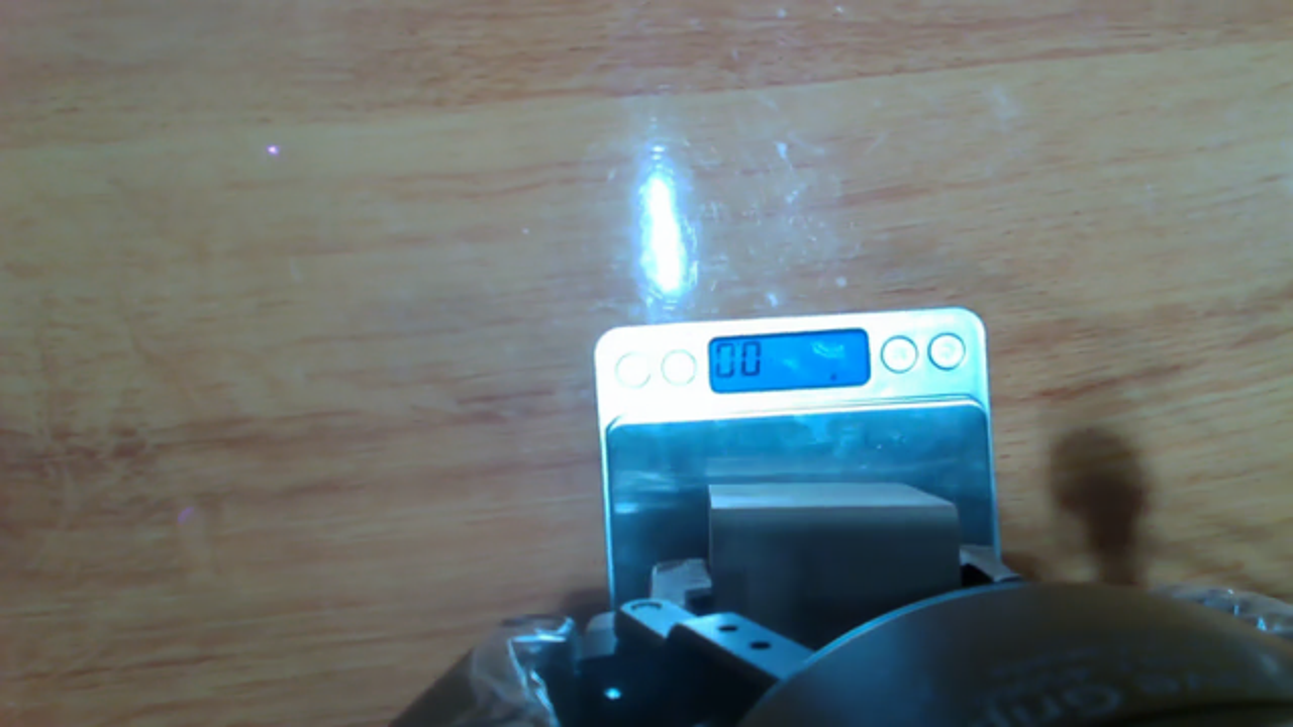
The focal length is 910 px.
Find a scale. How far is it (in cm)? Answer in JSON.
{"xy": [811, 402], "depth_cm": 24.7}
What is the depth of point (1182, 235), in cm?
25.5
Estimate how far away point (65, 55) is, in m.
0.265
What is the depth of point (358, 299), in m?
0.262
